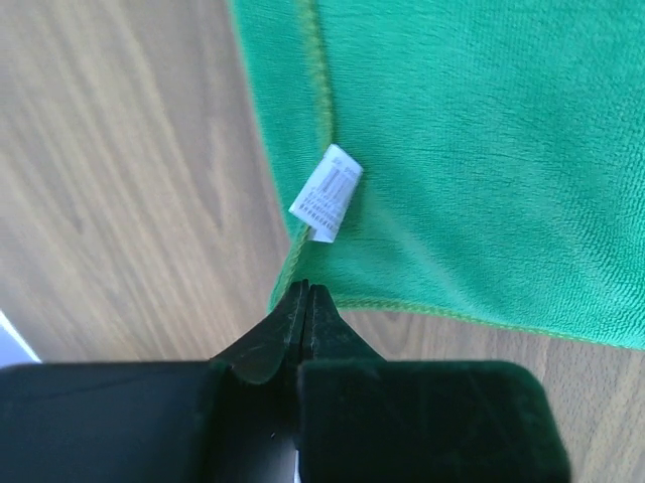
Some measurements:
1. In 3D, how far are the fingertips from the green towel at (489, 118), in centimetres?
About 8.4 cm.
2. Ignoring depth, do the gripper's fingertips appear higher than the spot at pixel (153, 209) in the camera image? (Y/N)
N.
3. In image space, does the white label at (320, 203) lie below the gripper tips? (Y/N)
N.
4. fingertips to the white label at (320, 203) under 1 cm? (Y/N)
N
